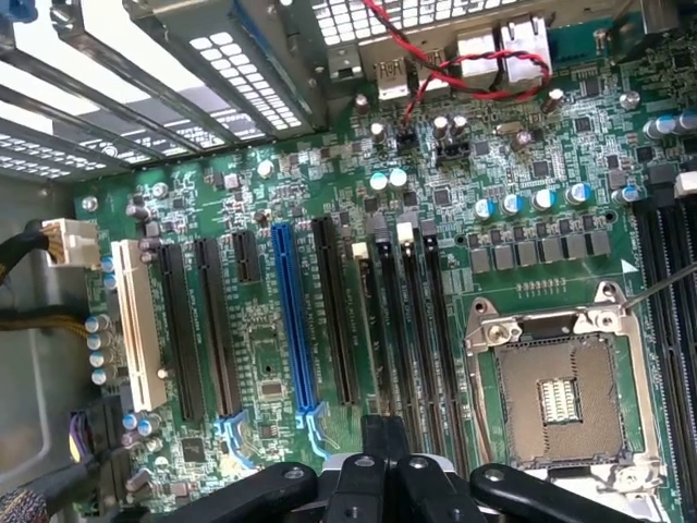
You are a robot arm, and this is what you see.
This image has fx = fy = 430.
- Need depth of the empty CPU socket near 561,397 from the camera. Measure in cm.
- 19.5 cm.
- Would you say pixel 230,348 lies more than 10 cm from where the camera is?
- Yes.
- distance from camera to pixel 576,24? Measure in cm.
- 18.1 cm.
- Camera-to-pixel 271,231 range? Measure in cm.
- 20.9 cm.
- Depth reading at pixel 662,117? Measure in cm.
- 18.2 cm.
